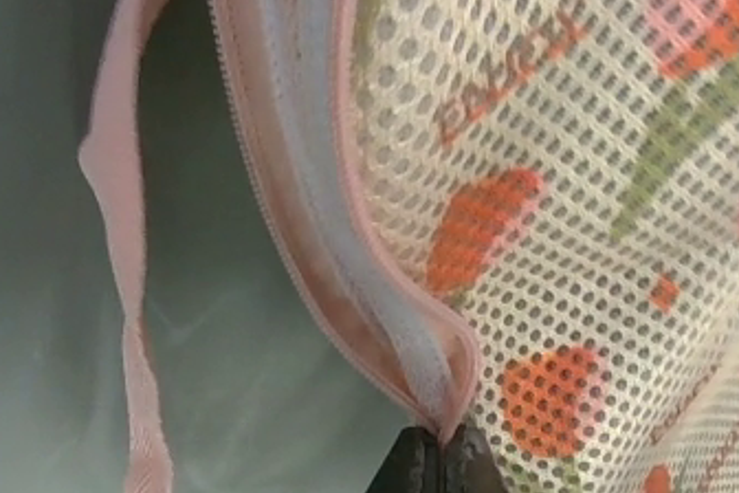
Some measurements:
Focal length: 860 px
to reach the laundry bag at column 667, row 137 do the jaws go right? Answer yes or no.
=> Yes
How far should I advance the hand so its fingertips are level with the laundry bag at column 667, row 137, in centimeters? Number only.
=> 3.5
